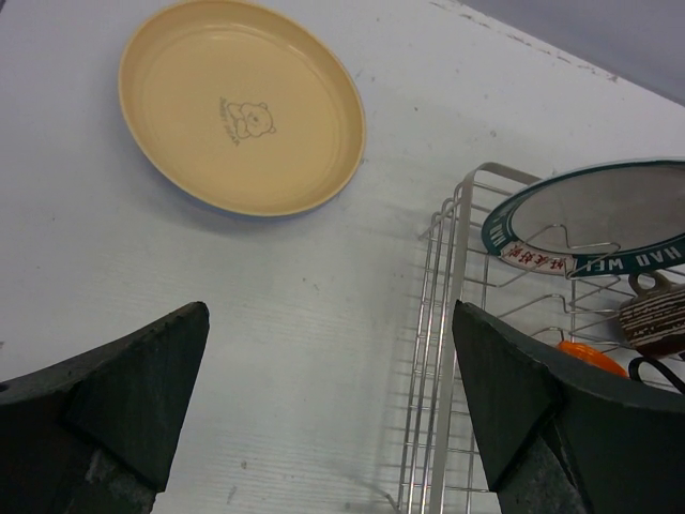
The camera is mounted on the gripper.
### Point to a yellow plate, then give the depth in meters.
x=241, y=107, 0.352 m

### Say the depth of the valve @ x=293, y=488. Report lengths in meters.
no valve in this image

### What's the range from the camera to the point at x=188, y=380 (meters)?
0.130 m

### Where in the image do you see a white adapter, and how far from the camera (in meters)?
not in view

